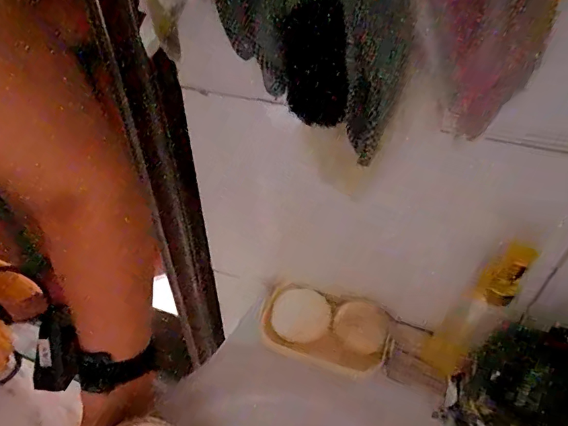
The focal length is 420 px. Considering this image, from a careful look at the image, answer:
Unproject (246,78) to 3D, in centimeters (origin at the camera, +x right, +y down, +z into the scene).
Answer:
(-2.9, -10.3, 31.8)

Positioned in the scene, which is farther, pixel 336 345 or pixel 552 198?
pixel 336 345

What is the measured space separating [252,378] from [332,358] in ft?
0.28

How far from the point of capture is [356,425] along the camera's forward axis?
1.322 ft

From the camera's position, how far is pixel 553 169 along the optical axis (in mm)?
302

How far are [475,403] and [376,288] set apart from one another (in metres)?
0.14

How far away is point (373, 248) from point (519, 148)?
0.559 ft

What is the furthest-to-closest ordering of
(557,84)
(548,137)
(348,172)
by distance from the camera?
(348,172) → (548,137) → (557,84)

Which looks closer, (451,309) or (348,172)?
(348,172)

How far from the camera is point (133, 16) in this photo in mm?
314

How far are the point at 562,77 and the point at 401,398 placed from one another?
31.2 centimetres

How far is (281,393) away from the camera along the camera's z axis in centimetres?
41.5

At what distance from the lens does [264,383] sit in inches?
16.41

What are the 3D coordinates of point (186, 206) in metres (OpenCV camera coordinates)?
(-0.105, -0.008, 0.443)

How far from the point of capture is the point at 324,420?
0.41 metres

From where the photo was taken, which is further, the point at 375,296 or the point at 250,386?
the point at 375,296

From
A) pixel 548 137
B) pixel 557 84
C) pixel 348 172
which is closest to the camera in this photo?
pixel 557 84

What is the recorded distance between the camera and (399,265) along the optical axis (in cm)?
42.9

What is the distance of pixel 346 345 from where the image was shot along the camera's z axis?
44.3cm

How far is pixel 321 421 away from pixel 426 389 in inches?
4.18

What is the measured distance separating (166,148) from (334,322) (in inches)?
9.89

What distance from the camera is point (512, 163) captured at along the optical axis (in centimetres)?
31.0

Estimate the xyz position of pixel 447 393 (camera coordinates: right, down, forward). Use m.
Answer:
(0.153, 0.169, 0.404)
